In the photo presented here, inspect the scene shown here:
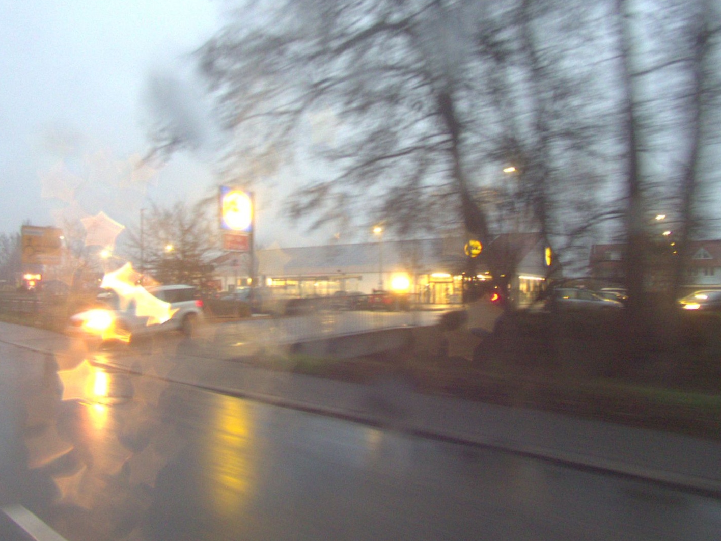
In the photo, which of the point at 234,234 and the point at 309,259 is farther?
the point at 234,234

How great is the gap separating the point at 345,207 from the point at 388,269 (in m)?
41.3

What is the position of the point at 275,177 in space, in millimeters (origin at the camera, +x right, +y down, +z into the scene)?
(-1860, -1961, 10940)

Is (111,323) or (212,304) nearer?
(111,323)

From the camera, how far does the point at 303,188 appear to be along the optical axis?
12.6m

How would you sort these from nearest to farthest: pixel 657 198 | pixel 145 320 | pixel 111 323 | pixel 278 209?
pixel 657 198, pixel 278 209, pixel 111 323, pixel 145 320

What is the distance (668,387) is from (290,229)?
27.5ft

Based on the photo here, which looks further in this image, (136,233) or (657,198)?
(136,233)

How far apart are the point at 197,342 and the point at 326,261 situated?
517 centimetres

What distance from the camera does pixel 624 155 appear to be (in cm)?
947

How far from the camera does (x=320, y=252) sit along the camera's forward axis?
12166 millimetres

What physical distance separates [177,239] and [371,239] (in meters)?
12.9

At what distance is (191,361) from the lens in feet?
37.0

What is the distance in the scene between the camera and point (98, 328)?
527 inches

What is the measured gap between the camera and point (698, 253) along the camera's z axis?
774 cm

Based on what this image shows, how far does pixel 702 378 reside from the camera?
791 cm

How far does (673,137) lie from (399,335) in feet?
30.0

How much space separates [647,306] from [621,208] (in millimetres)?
1775

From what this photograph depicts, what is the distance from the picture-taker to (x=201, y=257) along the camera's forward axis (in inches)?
1029

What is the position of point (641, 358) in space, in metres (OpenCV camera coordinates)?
(4.22, 1.30, 8.22)

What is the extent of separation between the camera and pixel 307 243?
12.0 metres

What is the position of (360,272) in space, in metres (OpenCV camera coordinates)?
(-0.13, 0.27, 56.41)

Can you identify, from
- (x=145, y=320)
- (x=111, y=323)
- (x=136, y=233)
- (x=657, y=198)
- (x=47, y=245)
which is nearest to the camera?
(x=657, y=198)
